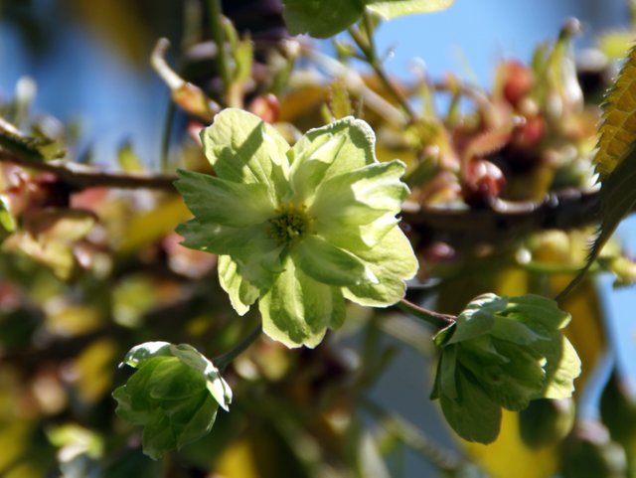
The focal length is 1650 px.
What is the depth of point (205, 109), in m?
0.324
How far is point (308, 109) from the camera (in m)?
0.401
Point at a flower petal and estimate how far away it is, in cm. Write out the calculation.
Pixel: (238, 247)
Edges: (181, 224), (280, 267)
Size in pixels = √((280 - 181)² + (267 - 224)²) = 108 px
Physical size ≈ 1.8 cm
Distance = focal length · physical size / size in pixels = 1650 · 1.8 / 108 = 27.5 cm
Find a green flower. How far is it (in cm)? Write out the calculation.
Pixel: (299, 223)
Edges: (202, 139), (395, 302)
Size in pixels = √((395 - 202)² + (302 - 139)²) = 253 px
Physical size ≈ 4.1 cm
Distance = focal length · physical size / size in pixels = 1650 · 4.1 / 253 = 26.7 cm
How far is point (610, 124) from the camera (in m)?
0.277
